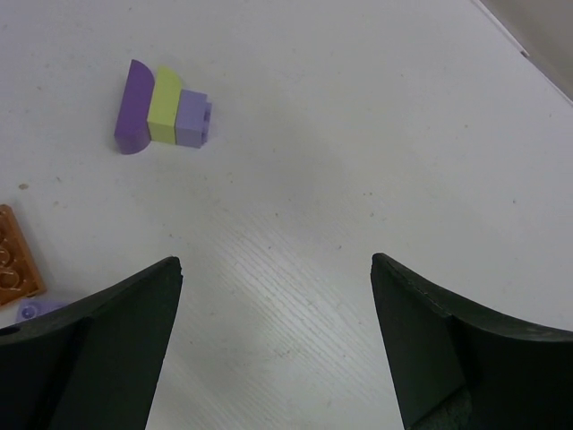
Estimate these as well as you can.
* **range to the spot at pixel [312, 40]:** 343 millimeters
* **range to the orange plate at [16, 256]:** 230 millimeters
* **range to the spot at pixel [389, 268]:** 123 millimeters
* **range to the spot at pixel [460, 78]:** 384 millimeters
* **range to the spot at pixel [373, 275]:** 144 millimeters
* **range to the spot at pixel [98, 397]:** 85 millimeters
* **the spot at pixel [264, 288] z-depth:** 274 millimeters
